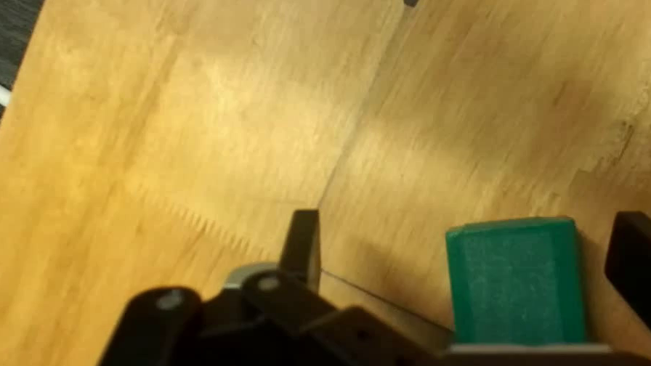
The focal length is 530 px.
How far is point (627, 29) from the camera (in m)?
0.183
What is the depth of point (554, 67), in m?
0.188
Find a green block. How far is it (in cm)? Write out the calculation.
Location: (512, 258)
Opposite edges: (451, 288), (580, 278)
Apparent size = sqrt((580 - 451)^2 + (288 - 278)^2) = 129 px
Actual size: about 3.7 cm
Distance = focal length * actual size / apparent size = 530 * 3.7 / 129 = 15.2 cm
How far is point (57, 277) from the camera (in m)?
0.236
